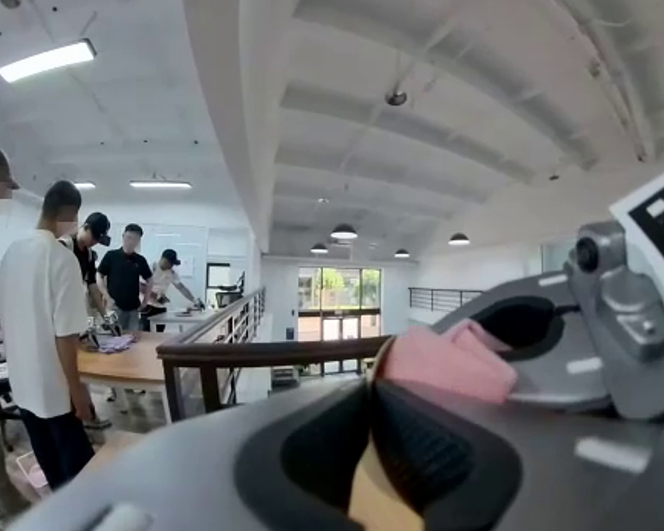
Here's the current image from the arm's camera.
Tell me how far it is between the surface at <340, 198> and the surface at <332, 169>.
A: 5.0 ft
B: 1.3 ft
C: 2.6 ft
D: 9.7 ft
-> A
Tell me how far it is between the surface at <277, 377> and the surface at <204, 368>.
A: 48.1 ft
B: 15.4 ft
C: 85.1 ft
D: 27.2 ft
-> D
Tell me how far it is between the surface at <337, 329> and the surface at <386, 259>.
A: 15.0 ft
B: 6.8 ft
C: 10.1 ft
-> C
Which is the far one, the surface at <332, 169> or the surface at <340, 198>?
A: the surface at <340, 198>
B: the surface at <332, 169>
-> A
Depth to the surface at <270, 348>, please.
A: 4.4 ft
B: 11.5 ft
C: 2.7 ft
D: 7.1 ft
-> C
What distance is the surface at <277, 377> from the camera at?
A: 14.6 ft
B: 26.3 ft
-> B
